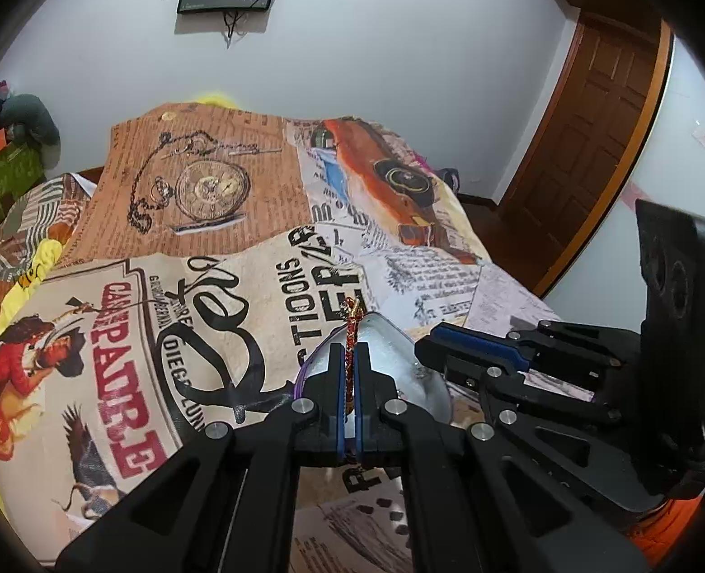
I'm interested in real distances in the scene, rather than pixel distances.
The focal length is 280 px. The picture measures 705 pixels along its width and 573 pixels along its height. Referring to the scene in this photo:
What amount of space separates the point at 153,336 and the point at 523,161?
2.297 metres

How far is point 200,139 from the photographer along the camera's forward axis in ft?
1.335

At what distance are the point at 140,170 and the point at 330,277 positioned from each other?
403 millimetres

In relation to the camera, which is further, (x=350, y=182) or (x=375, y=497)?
(x=350, y=182)

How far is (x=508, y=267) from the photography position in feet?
5.117

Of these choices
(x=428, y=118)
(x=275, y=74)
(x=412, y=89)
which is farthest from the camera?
(x=428, y=118)

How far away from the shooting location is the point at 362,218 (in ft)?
1.376

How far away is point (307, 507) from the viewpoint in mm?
116

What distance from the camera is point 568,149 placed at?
1270 millimetres

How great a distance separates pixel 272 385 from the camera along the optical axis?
17.1 cm

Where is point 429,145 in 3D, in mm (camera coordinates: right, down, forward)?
(478, -867, 1515)

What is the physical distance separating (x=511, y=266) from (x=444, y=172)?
0.736 metres

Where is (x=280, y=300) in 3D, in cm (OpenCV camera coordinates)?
(-5.7, 1.1, 21.6)

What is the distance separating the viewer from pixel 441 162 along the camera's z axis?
5.374 ft

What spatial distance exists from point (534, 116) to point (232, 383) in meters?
2.332

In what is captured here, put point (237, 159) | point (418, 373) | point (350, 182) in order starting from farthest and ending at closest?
1. point (350, 182)
2. point (237, 159)
3. point (418, 373)

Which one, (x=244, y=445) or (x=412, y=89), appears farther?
(x=412, y=89)

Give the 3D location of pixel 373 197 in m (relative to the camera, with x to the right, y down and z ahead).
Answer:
(0.044, -0.180, 0.542)

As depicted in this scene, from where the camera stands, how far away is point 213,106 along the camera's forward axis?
51.2 centimetres

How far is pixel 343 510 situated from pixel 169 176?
489 millimetres

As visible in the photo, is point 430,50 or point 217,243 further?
point 430,50

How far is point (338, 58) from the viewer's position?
0.971 meters

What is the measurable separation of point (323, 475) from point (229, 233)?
0.339 m
